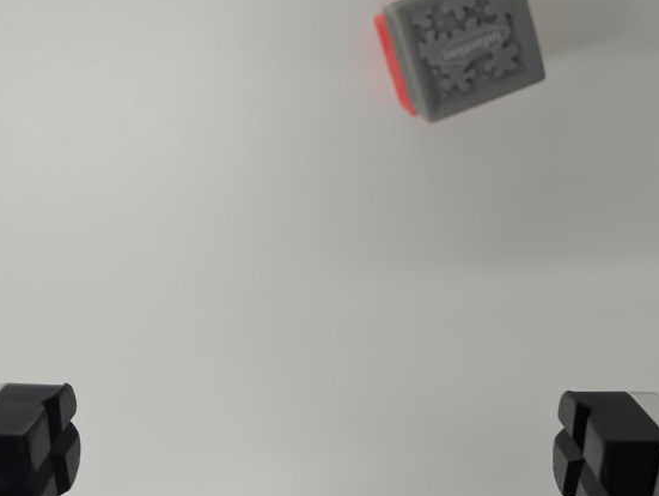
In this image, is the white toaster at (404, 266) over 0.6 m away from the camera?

White toaster not visible

